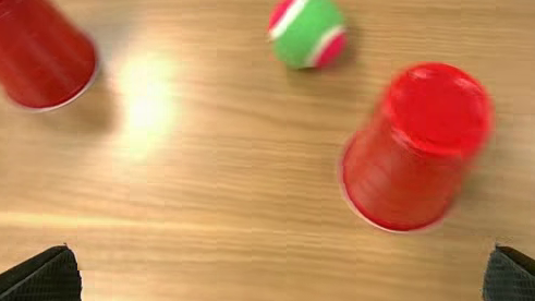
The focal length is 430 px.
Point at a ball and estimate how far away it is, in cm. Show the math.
Position in the image: (306, 23)
Edge pixels: (268, 33), (344, 28)
Span in pixels = √((344 − 268)² + (33 − 28)²) = 76 px
Physical span ≈ 6.5 cm
Distance = focal length × physical span / span in pixels = 430 × 6.5 / 76 = 36.8 cm
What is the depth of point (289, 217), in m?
0.332
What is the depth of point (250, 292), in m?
0.307
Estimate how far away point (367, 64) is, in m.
0.393
